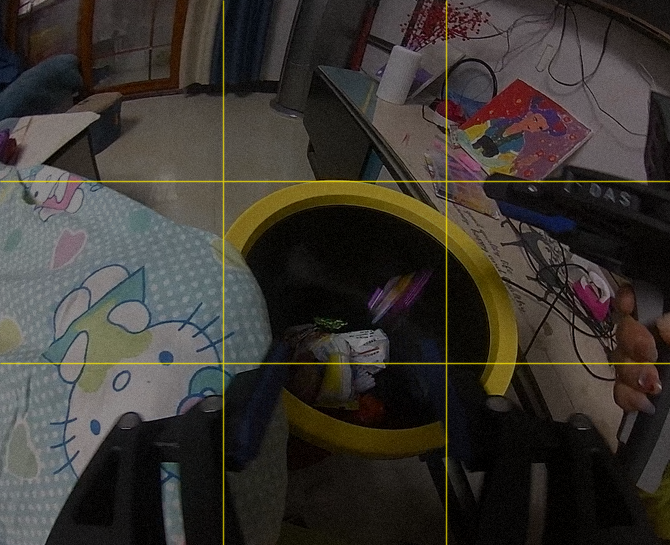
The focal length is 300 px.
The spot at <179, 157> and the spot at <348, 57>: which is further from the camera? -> The spot at <348, 57>
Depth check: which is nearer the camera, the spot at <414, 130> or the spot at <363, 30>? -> The spot at <414, 130>
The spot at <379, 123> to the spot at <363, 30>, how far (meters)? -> 1.223 meters
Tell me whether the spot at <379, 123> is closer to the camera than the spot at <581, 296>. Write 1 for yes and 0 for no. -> 0
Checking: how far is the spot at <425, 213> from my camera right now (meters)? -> 0.324 meters
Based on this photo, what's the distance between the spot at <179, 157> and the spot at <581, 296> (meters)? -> 1.490 meters
